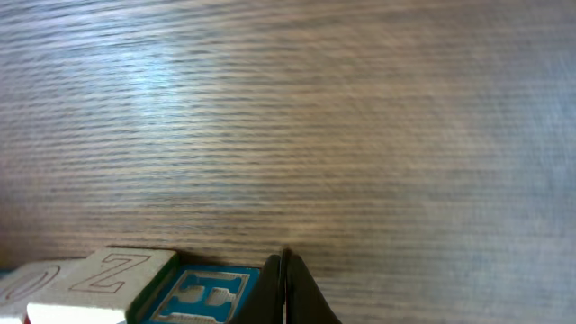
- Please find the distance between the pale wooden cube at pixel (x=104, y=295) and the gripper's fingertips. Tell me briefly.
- Straight-line range from the fingertips to the pale wooden cube at pixel (x=104, y=295): 5.2 centimeters.
